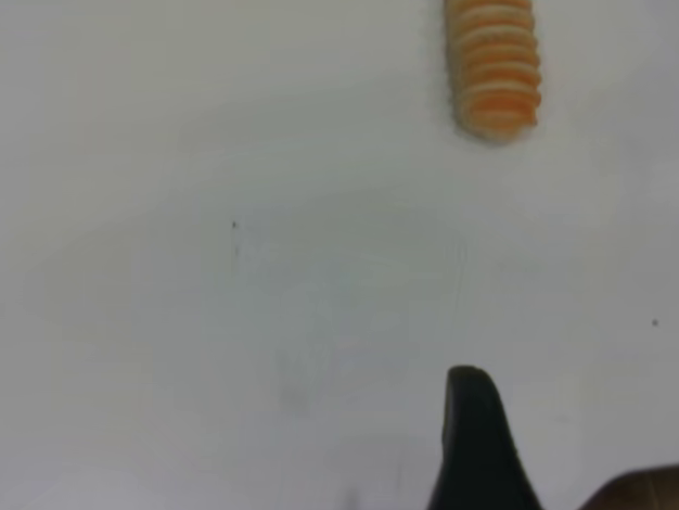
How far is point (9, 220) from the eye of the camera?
512mm

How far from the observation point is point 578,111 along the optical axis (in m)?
0.503

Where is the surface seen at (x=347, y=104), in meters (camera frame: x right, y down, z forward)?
(0.006, -0.118, 0.522)

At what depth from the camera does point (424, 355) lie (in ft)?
1.476

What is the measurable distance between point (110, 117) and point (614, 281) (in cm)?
40.0

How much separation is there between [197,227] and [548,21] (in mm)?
319

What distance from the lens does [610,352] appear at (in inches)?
17.33

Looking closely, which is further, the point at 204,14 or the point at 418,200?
the point at 204,14

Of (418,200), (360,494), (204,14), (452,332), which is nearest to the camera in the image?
(360,494)

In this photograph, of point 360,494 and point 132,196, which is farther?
point 132,196

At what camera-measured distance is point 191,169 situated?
0.514m

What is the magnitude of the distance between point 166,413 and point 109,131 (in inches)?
9.03

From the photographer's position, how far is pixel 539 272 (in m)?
0.463

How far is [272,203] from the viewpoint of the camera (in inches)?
19.63

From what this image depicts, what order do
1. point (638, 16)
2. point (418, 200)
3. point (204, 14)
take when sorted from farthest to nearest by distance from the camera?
point (204, 14)
point (638, 16)
point (418, 200)

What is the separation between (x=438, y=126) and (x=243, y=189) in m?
0.156

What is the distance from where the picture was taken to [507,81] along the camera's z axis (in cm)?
47.1

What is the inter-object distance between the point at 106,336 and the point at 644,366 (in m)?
0.366

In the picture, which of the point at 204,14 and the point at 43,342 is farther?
the point at 204,14

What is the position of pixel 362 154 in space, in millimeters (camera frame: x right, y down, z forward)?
(18, -77, 506)

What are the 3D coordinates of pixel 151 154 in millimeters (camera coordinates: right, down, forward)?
(-146, -78, 521)

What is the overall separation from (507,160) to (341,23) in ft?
0.588

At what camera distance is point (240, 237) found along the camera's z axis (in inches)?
19.35
